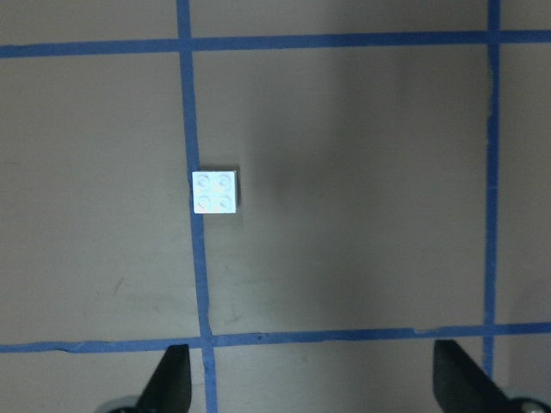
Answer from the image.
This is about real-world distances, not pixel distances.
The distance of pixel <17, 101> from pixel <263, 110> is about 19.3 cm.
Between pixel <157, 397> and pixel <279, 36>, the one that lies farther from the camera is pixel <279, 36>.
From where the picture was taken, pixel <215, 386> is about 34.9 cm away.
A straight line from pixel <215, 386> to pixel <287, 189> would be 18.4 cm long.
